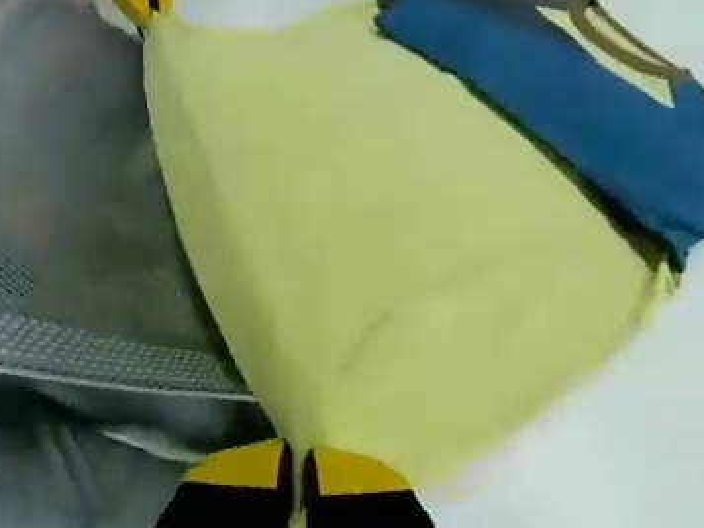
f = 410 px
i need the depth for the yellow garment located at x=385, y=234
Report lengths in centimeters.
Answer:
21.7
i need the depth for point x=599, y=289
Report lengths in centimeters.
Answer:
19.3
i need the depth for point x=146, y=0
Report lengths in centimeters.
Answer:
23.9
i need the depth for point x=518, y=244
Report lengths in centimeters.
Answer:
21.1
